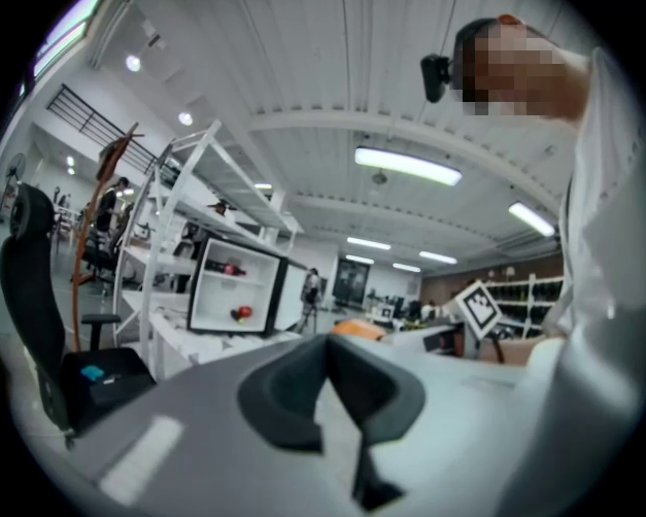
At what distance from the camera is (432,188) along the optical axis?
6.655 ft

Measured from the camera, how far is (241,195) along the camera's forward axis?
59.39 inches

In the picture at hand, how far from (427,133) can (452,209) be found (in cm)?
187.8

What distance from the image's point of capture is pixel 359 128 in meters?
1.26

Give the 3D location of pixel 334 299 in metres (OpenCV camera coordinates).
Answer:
(0.400, 1.448, 5.393)

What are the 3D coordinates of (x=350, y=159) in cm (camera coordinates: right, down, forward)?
(39.0, -140.9, 195.6)

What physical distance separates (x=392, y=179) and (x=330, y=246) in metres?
3.48

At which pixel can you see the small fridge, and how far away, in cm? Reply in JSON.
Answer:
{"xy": [236, 291], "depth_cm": 87.9}

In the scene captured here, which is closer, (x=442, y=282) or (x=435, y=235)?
(x=435, y=235)

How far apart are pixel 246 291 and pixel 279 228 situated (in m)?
1.78

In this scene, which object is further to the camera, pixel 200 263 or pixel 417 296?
pixel 417 296

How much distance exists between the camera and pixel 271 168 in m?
2.28

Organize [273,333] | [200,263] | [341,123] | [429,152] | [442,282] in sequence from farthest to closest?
[442,282]
[429,152]
[341,123]
[273,333]
[200,263]

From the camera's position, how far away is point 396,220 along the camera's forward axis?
3104 millimetres

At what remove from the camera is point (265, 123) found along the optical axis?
1.37 metres

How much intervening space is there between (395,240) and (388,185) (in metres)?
2.53

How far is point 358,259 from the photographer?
5485 millimetres

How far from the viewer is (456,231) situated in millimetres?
2804
